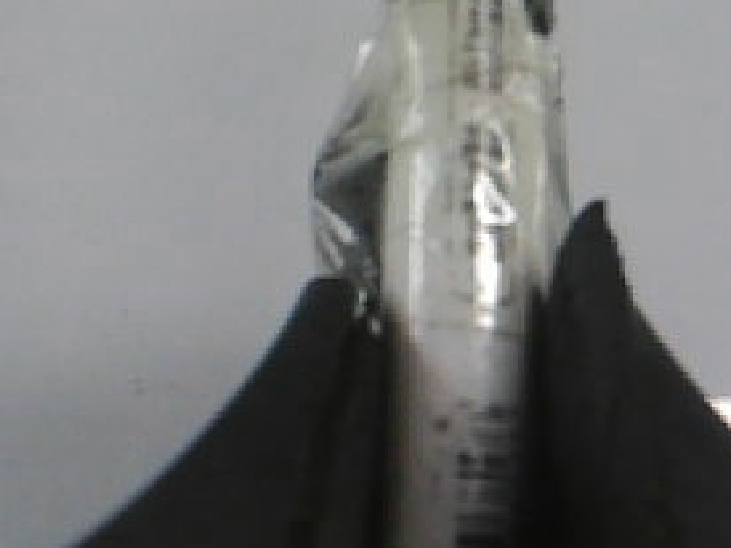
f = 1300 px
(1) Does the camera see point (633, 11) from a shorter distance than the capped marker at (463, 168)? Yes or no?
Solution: No
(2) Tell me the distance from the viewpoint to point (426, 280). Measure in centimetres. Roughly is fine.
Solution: That's 12cm.
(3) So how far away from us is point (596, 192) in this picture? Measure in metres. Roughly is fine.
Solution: That's 0.24m.
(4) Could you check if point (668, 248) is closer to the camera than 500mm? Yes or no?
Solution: Yes
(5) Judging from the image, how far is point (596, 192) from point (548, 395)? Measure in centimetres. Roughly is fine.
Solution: Roughly 13cm in a straight line.
